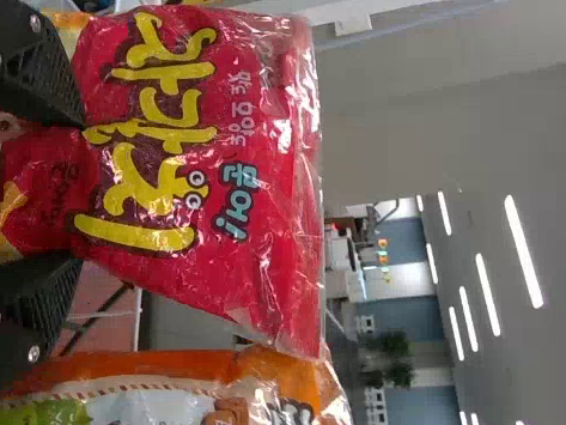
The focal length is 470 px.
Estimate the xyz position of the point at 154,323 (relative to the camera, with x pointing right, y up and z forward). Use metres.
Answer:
(-0.219, -0.191, 0.803)

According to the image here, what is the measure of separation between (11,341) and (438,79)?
4.992 ft

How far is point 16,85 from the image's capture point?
127 mm

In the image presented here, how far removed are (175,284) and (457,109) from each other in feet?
5.061

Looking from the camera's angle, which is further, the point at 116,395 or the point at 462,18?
the point at 462,18

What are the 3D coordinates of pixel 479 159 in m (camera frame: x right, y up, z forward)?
(0.704, 0.192, 1.741)

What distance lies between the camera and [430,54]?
4.916ft

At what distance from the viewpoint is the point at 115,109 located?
0.575ft

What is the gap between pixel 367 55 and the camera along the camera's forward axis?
1544 millimetres

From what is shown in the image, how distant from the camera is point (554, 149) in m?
1.689

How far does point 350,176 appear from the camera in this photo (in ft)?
6.036

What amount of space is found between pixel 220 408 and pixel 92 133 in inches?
4.12

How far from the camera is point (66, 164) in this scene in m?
0.161

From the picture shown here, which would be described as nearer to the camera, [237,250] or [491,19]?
[237,250]

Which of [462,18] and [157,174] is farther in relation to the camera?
[462,18]

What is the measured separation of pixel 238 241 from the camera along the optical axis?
16.4 cm

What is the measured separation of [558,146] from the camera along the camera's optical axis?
1.677 meters

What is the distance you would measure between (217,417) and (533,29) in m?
1.627

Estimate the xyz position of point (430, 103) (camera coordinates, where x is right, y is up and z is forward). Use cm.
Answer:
(46.6, 34.9, 151.8)

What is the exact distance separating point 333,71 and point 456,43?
388mm

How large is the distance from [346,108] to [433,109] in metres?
0.278
